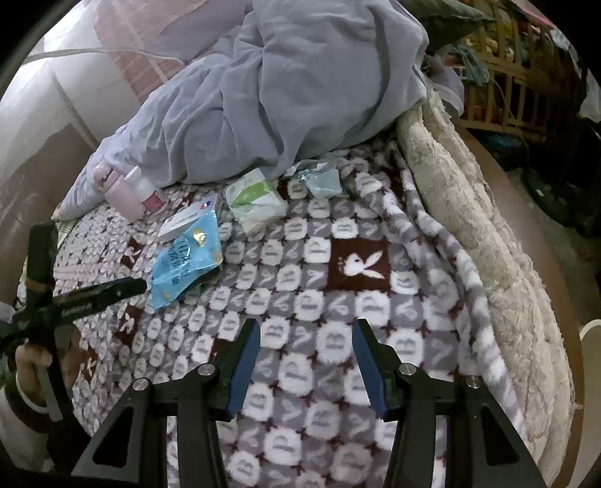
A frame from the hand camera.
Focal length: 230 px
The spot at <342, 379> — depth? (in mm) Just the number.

138

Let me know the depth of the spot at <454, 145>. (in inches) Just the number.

6.0

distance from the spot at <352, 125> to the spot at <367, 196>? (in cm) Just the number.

8.3

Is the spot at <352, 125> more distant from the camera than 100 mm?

Yes

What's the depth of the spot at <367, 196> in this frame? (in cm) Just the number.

20.2

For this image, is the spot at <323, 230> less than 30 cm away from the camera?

Yes

